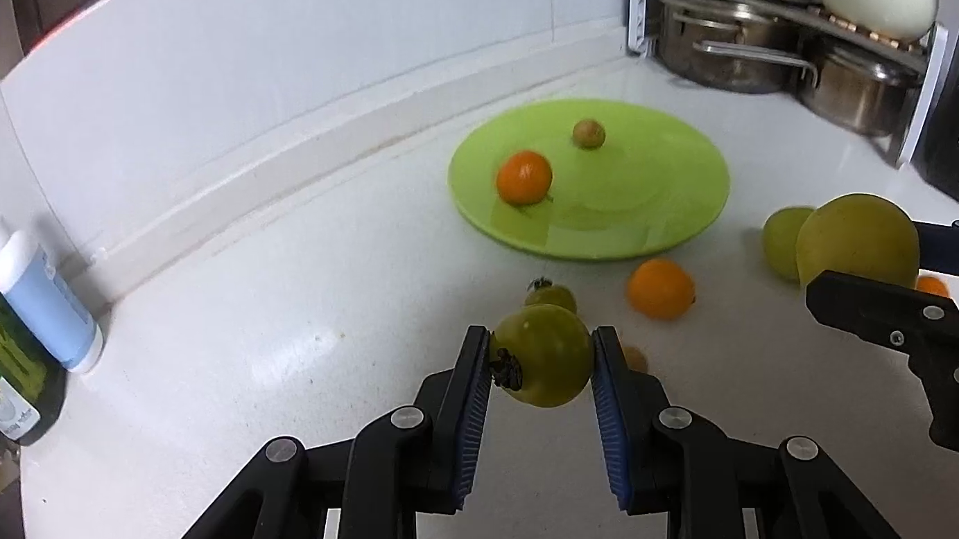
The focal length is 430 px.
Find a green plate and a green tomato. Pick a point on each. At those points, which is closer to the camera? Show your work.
Green plate: pixel (654, 186), depth: about 31.8 cm
Green tomato: pixel (543, 358), depth: about 10.1 cm
Depths: 10.1 < 31.8
Closer: green tomato
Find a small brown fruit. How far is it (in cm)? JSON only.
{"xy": [589, 136], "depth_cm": 35.1}
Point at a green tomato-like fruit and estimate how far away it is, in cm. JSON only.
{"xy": [781, 226], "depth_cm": 23.1}
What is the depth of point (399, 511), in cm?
5.1
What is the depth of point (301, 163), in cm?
34.6
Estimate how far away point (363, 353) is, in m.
0.223
